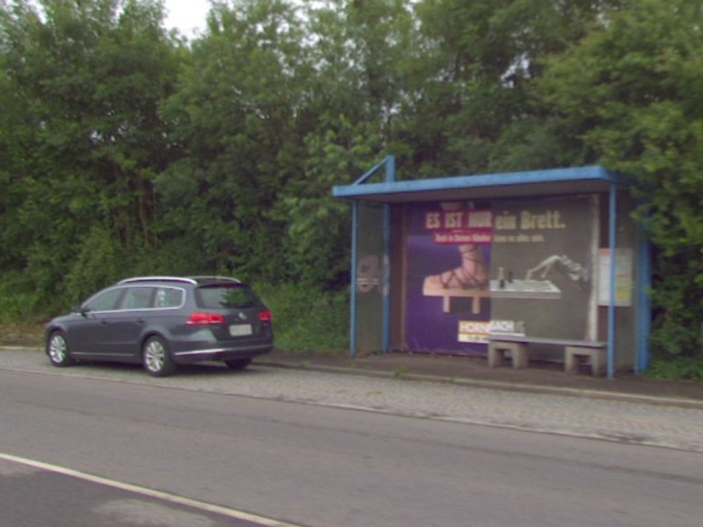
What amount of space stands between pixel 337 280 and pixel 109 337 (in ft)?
20.4

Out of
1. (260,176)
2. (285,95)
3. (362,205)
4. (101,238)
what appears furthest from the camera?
(101,238)

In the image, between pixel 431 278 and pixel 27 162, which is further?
pixel 27 162

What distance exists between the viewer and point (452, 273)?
15217mm

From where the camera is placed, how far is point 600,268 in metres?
13.3

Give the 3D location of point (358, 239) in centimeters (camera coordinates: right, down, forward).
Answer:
(14, -40, 1561)

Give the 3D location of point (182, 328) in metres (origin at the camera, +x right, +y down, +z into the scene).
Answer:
(-2.47, 0.94, 13.33)

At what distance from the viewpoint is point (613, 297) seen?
1214cm

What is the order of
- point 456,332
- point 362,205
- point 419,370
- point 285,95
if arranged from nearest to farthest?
point 419,370
point 456,332
point 362,205
point 285,95

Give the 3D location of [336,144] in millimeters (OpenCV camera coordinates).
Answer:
(-300, -2467, 19110)

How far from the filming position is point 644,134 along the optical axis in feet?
40.2

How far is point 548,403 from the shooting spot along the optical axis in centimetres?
1058

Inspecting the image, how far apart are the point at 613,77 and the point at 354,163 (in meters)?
5.14

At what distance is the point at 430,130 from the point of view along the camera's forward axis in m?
17.6

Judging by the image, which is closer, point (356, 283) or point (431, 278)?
point (431, 278)

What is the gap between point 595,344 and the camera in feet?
41.3

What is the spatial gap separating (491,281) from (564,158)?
2.42 m

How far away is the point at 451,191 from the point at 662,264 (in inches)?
129

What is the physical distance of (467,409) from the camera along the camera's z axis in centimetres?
992

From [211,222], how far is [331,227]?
19.3 ft

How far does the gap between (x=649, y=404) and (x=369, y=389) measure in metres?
3.59

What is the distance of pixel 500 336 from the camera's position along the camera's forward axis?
14103 mm
